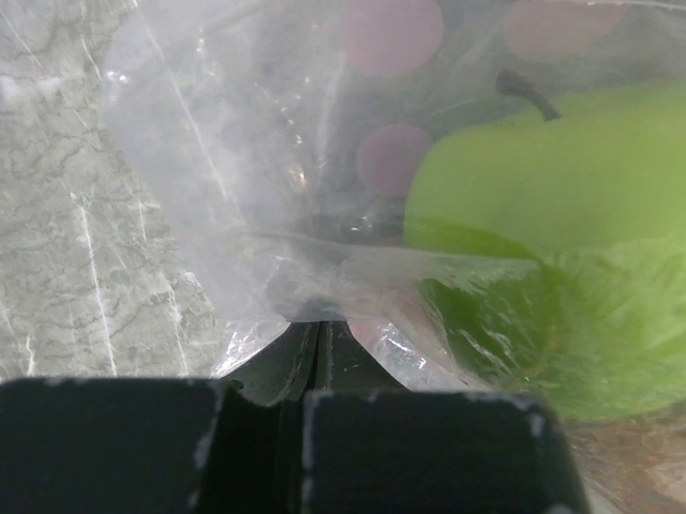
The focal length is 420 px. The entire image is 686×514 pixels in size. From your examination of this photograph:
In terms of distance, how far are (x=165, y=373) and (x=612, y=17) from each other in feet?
0.738

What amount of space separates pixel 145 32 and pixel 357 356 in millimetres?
114

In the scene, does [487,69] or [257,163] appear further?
[257,163]

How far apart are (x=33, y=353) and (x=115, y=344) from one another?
0.166ft

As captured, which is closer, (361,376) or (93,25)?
(361,376)

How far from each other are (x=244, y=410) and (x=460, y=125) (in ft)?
0.376

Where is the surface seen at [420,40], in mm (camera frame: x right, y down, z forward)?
(22, -62, 118)

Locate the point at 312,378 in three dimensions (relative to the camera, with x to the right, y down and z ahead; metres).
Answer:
(-0.006, 0.023, 0.083)

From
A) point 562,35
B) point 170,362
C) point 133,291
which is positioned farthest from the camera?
point 170,362

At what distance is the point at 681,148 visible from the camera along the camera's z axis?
0.316 ft

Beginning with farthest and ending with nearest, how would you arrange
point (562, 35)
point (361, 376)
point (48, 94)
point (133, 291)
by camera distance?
point (133, 291), point (48, 94), point (562, 35), point (361, 376)

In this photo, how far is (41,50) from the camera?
13.2cm

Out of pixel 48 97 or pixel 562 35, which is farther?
pixel 48 97

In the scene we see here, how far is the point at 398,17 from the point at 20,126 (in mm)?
134

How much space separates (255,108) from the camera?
0.440ft

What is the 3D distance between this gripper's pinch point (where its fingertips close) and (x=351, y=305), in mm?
16

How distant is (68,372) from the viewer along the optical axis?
22.0 cm

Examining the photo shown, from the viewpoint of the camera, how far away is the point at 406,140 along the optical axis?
0.134m

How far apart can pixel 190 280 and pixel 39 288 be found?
0.075 metres

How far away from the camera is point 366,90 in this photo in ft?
0.418

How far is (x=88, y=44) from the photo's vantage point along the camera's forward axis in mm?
129

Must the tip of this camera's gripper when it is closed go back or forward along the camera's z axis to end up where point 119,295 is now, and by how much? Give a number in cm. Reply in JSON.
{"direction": "forward", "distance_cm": 3.6}

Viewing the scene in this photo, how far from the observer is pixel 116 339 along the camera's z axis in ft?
0.661

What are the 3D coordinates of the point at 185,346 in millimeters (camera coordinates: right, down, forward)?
(-74, 41, 198)

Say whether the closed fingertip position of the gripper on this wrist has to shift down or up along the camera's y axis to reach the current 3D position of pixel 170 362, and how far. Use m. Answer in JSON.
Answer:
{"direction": "down", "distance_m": 0.033}

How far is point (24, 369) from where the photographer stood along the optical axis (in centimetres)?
22.3

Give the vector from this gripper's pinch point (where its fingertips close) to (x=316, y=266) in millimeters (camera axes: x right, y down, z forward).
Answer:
(-4, -15, 13)
